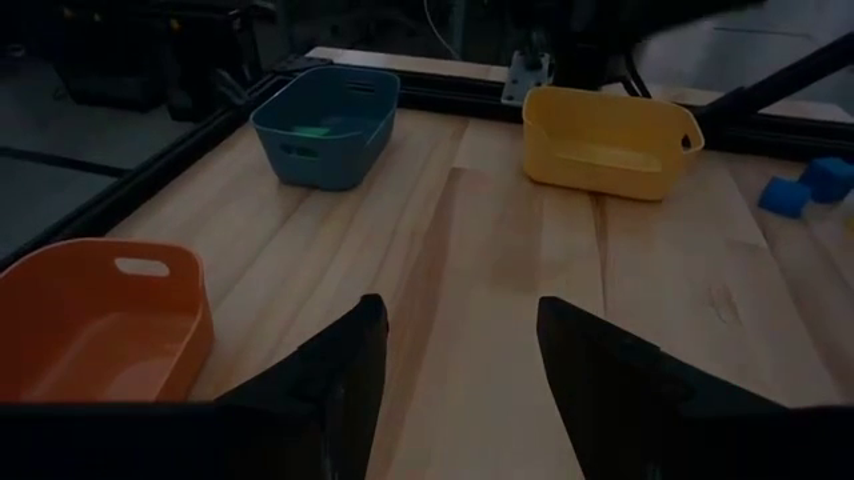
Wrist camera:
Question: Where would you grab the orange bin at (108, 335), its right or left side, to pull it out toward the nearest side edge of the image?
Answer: left

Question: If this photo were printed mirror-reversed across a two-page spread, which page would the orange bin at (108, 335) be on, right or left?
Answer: right

